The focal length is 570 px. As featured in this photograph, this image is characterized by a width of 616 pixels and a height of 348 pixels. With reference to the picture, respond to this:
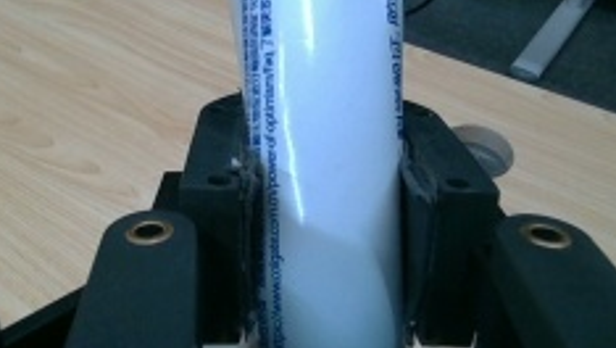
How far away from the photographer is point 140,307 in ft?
0.201

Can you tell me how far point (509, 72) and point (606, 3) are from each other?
462 millimetres

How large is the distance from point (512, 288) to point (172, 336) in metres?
0.040

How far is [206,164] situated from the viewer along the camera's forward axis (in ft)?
0.277

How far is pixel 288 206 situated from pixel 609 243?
1.045 feet

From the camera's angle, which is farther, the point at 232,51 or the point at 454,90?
the point at 232,51

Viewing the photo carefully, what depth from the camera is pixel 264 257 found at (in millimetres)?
85

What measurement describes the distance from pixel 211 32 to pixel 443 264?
0.437 metres

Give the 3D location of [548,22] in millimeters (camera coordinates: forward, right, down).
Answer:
(1542, 641, -406)

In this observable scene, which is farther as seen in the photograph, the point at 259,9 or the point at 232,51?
the point at 232,51

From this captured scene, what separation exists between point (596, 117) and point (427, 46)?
1.133 meters

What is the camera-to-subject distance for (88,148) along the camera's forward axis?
39.7cm

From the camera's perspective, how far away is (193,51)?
1.533 ft

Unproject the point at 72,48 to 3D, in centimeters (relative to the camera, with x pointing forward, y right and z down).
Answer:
(47.3, -20.4, -10.8)

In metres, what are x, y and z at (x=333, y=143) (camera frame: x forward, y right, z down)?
(0.085, 0.004, -0.005)

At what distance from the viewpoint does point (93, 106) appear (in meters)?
0.425

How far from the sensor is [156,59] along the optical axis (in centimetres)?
46.1

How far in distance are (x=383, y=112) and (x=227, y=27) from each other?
0.426 metres

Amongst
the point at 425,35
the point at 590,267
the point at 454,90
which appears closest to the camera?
the point at 590,267

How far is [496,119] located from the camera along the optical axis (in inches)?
16.29

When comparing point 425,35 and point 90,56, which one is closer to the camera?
point 90,56

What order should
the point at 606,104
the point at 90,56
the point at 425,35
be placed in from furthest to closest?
the point at 425,35
the point at 606,104
the point at 90,56

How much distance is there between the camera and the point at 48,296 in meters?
0.322
